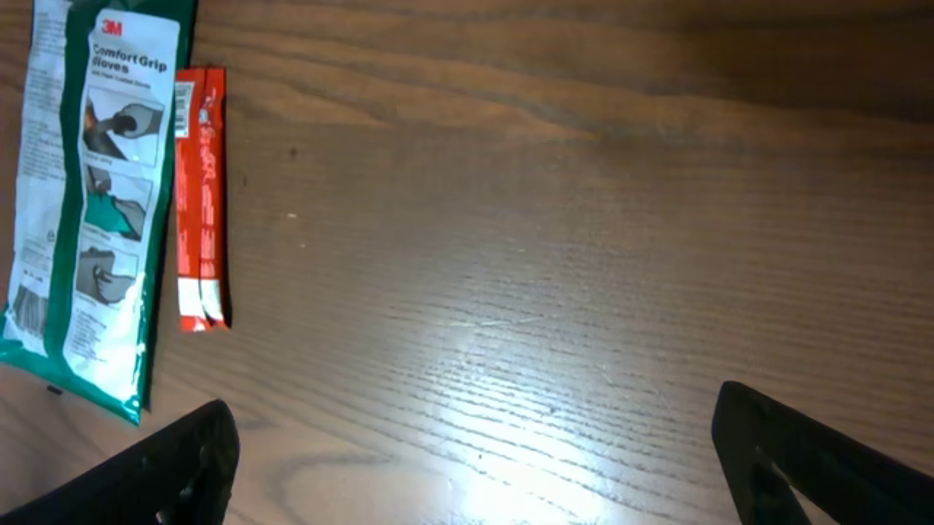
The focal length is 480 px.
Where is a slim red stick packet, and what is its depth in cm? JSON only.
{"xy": [199, 82], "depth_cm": 27.2}
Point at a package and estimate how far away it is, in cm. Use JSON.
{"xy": [108, 51], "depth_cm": 28.3}
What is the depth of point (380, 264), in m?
0.251
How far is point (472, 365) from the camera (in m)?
0.240
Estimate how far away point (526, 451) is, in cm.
23.5
